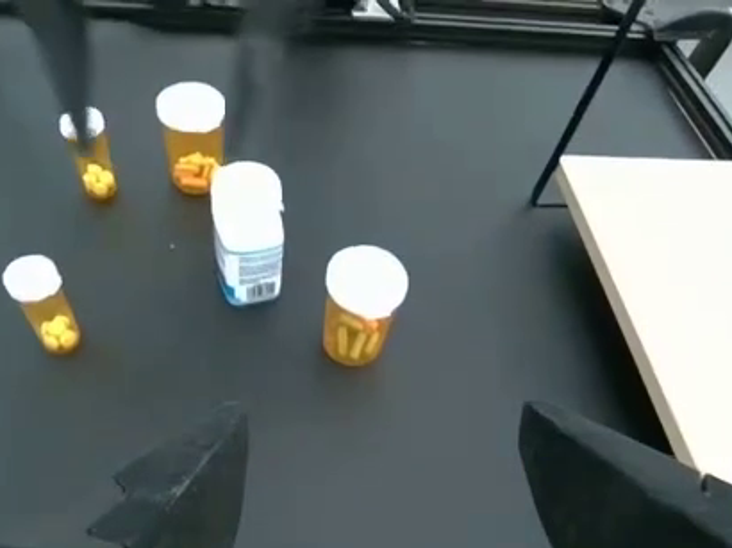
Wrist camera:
(1) Annotating this image, I draw a line starting at the barcode at (259,291) and ending at the gripper. Does it head left or right?
Solution: right
(2) The white bottle at (247,206) would linger in the frame longest under a pan in which direction, right or left?
Solution: left
